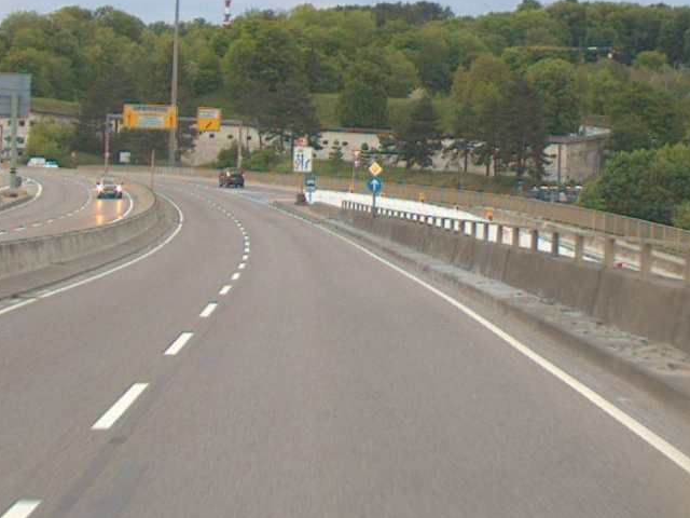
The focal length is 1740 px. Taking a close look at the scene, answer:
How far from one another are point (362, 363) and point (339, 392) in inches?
110

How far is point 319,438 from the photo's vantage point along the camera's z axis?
38.3 ft

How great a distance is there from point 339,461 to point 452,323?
12654 millimetres

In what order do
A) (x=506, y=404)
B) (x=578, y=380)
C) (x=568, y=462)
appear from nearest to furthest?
(x=568, y=462)
(x=506, y=404)
(x=578, y=380)

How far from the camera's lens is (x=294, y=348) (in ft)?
62.1

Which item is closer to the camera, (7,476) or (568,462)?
(7,476)

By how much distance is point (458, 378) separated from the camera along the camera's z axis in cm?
1573

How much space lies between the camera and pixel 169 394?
14118 millimetres

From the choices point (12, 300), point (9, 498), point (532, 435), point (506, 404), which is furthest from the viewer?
point (12, 300)

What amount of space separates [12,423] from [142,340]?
7.62 meters

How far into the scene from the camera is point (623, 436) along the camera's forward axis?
38.4ft

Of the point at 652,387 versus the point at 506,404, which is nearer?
the point at 506,404

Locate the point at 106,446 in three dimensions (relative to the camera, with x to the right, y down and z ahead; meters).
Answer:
(-1.50, 1.12, 11.03)

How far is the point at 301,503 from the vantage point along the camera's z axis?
9048mm

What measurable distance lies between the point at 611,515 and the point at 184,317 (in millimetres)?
15174

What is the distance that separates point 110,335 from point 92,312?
4139 millimetres

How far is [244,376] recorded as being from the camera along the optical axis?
15.6m

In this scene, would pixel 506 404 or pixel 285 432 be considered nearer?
pixel 285 432

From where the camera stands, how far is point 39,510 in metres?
8.78

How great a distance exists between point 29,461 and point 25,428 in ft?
5.00

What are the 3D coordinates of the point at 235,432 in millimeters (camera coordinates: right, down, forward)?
(-738, 1113, 11830)

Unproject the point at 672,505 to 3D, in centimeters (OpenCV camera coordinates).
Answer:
(172, 123, 916)

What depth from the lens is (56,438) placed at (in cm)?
1139
